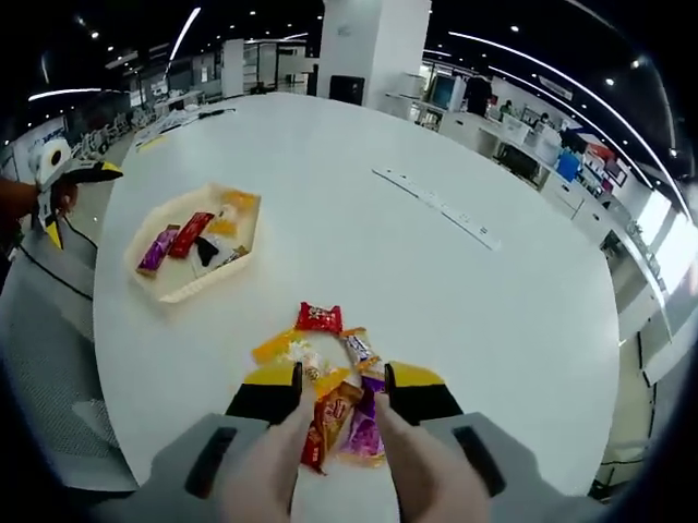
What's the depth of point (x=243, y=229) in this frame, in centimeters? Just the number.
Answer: 28.3
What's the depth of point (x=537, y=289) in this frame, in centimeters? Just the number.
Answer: 28.3
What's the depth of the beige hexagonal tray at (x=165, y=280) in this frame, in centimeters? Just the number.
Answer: 22.0
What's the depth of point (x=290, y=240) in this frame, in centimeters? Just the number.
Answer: 29.3
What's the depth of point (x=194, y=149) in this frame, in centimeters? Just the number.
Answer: 50.7
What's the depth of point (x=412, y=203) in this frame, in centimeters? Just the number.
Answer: 38.9
